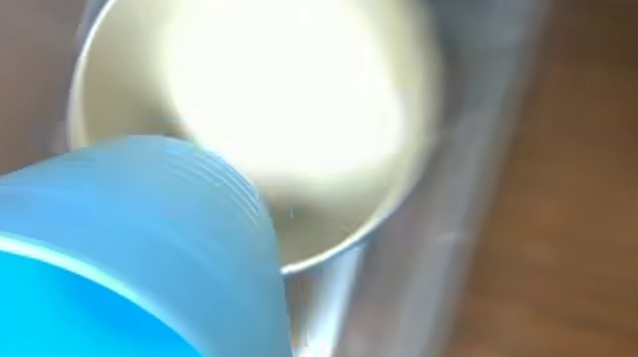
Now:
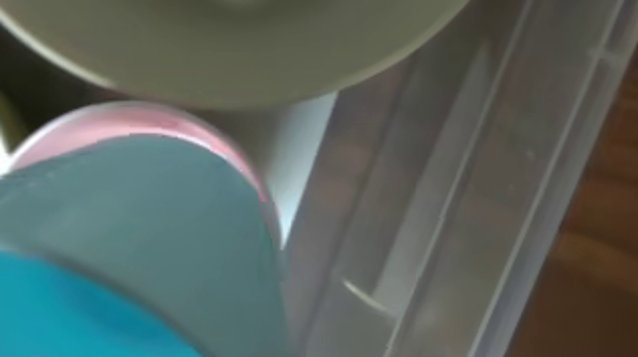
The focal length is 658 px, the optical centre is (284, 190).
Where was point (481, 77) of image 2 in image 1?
[469, 249]
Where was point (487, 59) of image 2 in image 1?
[472, 236]
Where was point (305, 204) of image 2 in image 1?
[339, 350]
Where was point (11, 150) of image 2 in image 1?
hidden
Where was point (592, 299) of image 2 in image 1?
out of view
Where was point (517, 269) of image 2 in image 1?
out of view
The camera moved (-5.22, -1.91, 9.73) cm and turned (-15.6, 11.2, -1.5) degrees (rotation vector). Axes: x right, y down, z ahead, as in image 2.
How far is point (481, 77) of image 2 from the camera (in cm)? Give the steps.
Match in image 1: (469, 249)
Lens distortion: small
With the camera's turn undone = (469, 249) rotated by (15.6, -11.2, 1.5) degrees = (337, 72)
Disparity in x = 337 - 481 = -144 px
Pixels from centre = 337 - 284 = 53 px
Depth = (focal length × move right - pixels from centre × move ahead) / disparity = (658 × (-5.22) - 53 × 9.73) / (-144) = (-3434.76 - 515.69) / (-144) = -3950.45 / (-144) = 27.4 cm
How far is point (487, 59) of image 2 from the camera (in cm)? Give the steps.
Match in image 1: (472, 236)
Lens distortion: small
With the camera's turn undone = (472, 236) rotated by (15.6, -11.2, 1.5) degrees = (341, 59)
Disparity in x = 341 - 487 = -146 px
Pixels from centre = 341 - 284 = 57 px
Depth = (focal length × move right - pixels from centre × move ahead) / disparity = (658 × (-5.22) - 57 × 9.73) / (-146) = (-3434.76 - 554.61) / (-146) = -3989.37 / (-146) = 27.3 cm
